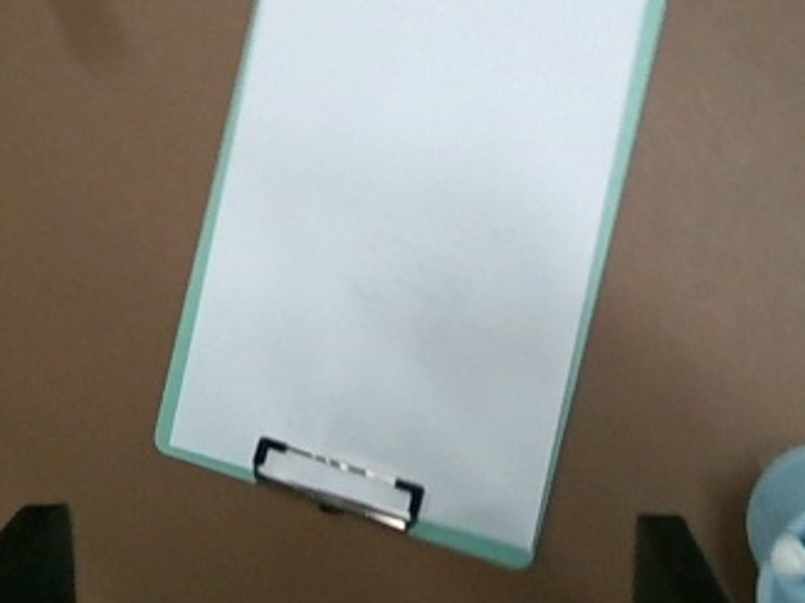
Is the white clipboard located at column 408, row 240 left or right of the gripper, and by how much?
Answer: 5 mm right
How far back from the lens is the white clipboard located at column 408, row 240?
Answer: ~516 mm
